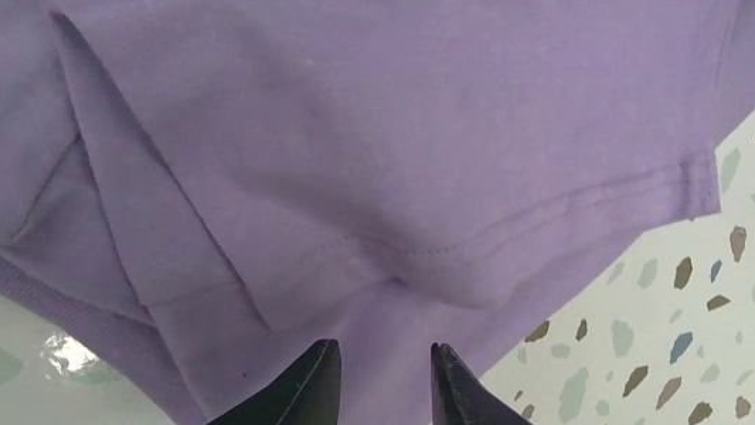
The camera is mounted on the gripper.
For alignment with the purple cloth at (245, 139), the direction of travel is left.
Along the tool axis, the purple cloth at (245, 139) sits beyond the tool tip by 1.4 in.
